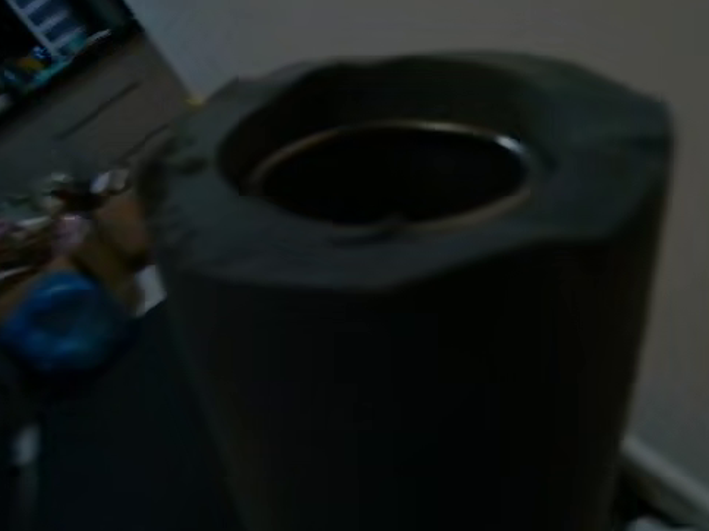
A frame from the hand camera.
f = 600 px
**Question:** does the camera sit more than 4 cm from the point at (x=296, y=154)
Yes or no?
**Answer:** yes

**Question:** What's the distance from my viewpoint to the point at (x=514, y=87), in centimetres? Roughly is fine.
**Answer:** 8

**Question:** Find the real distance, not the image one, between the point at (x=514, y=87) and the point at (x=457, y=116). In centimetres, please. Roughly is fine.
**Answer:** 1

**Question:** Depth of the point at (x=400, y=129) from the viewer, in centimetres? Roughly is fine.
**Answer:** 8

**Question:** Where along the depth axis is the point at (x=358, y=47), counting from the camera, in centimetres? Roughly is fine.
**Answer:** 63

